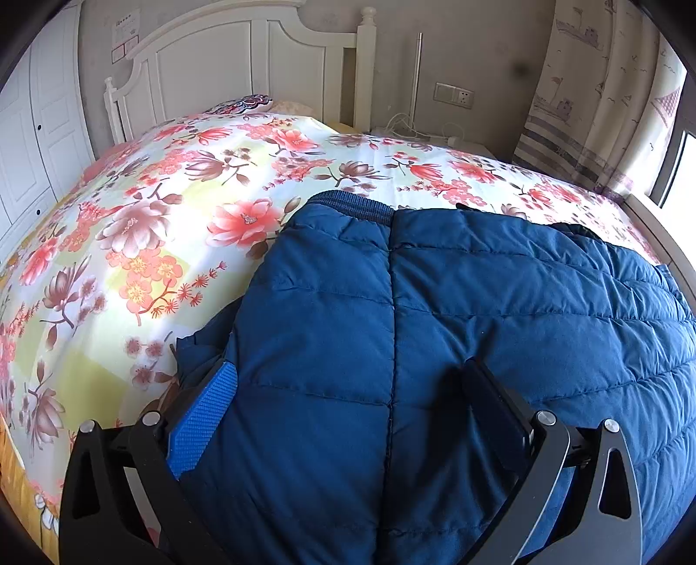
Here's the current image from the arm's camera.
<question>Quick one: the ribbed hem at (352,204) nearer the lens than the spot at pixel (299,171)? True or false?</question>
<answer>true</answer>
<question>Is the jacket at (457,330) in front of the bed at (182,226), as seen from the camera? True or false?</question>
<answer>true</answer>
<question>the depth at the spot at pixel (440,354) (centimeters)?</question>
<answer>11.3 cm</answer>
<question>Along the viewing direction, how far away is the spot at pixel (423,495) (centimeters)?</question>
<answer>7.4 cm</answer>
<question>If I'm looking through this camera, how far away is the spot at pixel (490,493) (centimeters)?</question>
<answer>7.0 cm</answer>
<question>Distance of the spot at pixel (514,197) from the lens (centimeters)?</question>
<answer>32.5 cm</answer>
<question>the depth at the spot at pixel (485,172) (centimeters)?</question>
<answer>37.3 cm</answer>
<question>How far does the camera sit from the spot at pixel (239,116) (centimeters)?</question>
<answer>38.1 cm</answer>
